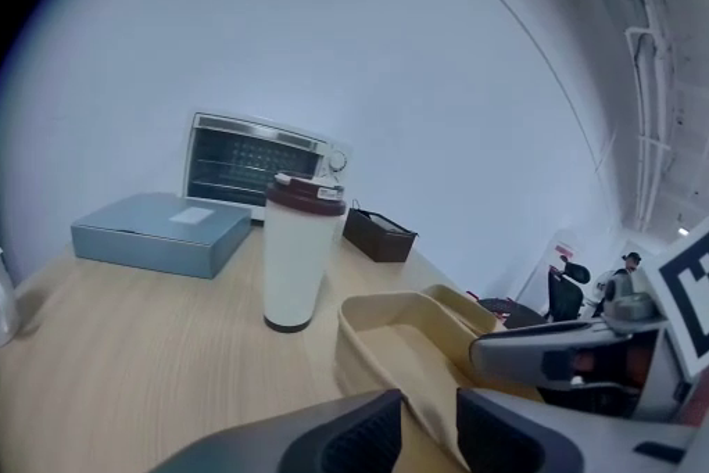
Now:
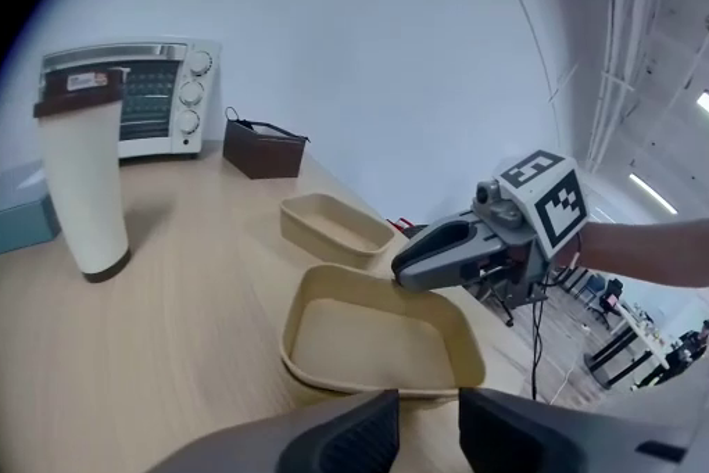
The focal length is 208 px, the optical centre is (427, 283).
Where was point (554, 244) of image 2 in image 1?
moved
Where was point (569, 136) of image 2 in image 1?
[616, 201]
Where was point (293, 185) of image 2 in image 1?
[401, 267]
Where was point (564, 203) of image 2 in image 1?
moved
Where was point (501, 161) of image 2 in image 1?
[557, 232]
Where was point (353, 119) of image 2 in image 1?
[435, 209]
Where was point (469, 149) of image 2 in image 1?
[527, 227]
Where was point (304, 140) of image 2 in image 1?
[414, 235]
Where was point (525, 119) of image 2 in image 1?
[574, 194]
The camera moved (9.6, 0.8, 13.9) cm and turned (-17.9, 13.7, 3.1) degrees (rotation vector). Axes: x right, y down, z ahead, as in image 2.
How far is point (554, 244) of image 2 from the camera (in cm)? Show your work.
Same point in image 1: it moved, so can't triangulate
Depth by eye: about 16.7 cm
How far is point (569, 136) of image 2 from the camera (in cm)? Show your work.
Same point in image 1: (616, 201)
Lens distortion: too large to triangulate
Depth by eye: about 256.4 cm
